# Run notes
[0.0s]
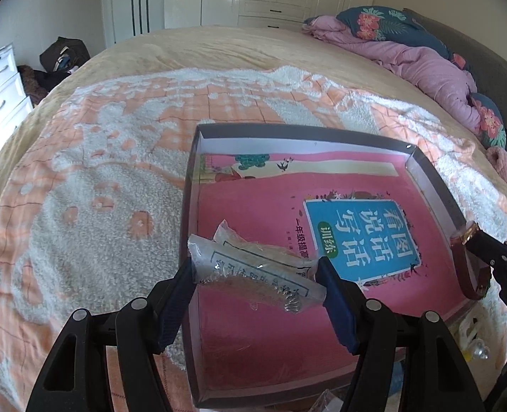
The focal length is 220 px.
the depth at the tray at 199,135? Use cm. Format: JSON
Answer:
{"answer_cm": 20.4}
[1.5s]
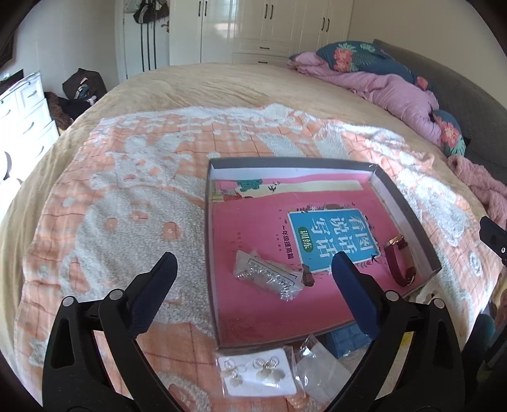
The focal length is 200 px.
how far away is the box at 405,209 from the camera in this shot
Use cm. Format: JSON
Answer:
{"answer_cm": 25.0}
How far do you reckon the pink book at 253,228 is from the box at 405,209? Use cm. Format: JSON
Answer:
{"answer_cm": 25.3}
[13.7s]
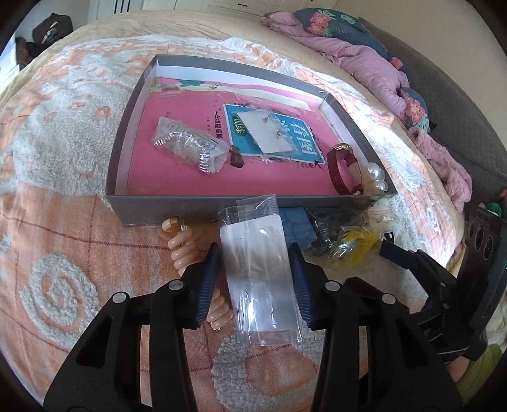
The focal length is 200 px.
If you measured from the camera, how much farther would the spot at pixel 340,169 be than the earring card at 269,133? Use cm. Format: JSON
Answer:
{"answer_cm": 3.5}
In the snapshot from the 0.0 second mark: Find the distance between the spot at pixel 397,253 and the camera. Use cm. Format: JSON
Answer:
{"answer_cm": 17.8}
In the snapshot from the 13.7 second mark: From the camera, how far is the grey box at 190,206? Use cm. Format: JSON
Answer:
{"answer_cm": 11.3}
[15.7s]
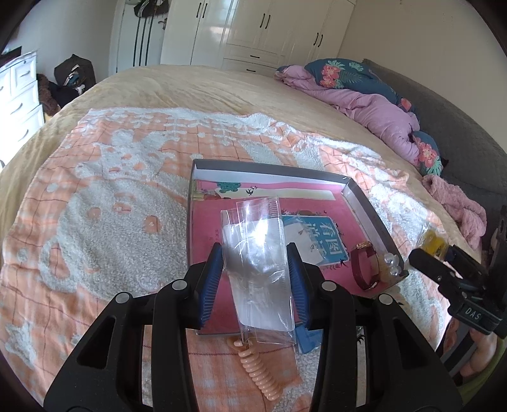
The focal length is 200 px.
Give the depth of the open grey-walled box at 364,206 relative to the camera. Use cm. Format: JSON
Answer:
{"answer_cm": 32.8}
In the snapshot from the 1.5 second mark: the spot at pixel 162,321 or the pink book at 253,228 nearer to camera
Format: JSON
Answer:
{"answer": "spot at pixel 162,321"}
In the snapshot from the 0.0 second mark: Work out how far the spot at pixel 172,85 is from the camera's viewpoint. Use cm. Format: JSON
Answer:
{"answer_cm": 34.8}
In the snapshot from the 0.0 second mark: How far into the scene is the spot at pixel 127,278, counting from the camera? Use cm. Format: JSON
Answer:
{"answer_cm": 14.2}
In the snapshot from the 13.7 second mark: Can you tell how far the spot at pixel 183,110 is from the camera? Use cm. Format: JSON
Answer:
{"answer_cm": 19.0}
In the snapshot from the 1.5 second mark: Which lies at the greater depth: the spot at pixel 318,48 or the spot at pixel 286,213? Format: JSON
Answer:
{"answer": "spot at pixel 318,48"}
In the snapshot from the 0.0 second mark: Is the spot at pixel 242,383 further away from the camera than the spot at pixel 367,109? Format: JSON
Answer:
{"answer": false}
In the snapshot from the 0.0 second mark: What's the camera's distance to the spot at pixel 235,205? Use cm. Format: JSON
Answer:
{"answer_cm": 19.2}
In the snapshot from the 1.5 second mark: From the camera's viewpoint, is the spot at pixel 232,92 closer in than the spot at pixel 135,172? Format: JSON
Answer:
{"answer": false}
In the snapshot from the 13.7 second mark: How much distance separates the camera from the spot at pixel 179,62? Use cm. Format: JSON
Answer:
{"answer_cm": 20.5}
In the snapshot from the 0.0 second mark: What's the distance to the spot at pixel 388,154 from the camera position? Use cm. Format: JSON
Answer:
{"answer_cm": 25.8}
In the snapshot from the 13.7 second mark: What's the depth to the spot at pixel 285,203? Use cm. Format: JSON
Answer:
{"answer_cm": 13.8}
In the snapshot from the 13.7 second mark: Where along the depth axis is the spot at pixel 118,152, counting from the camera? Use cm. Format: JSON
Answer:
{"answer_cm": 10.7}
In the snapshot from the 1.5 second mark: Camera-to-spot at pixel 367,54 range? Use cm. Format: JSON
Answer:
{"answer_cm": 82.3}
